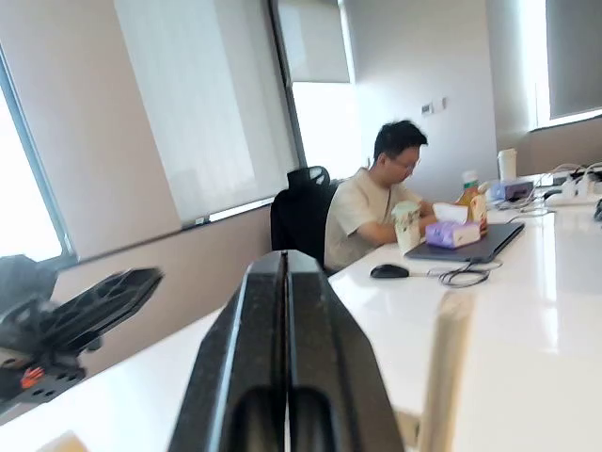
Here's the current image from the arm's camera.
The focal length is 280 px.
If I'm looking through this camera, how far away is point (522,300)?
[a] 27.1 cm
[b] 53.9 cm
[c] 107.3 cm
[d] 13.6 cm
b
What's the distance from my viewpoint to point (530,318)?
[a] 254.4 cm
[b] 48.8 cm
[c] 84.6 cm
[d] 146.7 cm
b
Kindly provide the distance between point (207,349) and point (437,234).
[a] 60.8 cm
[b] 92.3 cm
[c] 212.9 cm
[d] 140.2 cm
b
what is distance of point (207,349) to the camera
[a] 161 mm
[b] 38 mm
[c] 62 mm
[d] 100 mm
c
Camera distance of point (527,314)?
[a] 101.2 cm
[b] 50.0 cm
b
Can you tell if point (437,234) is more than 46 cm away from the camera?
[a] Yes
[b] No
a
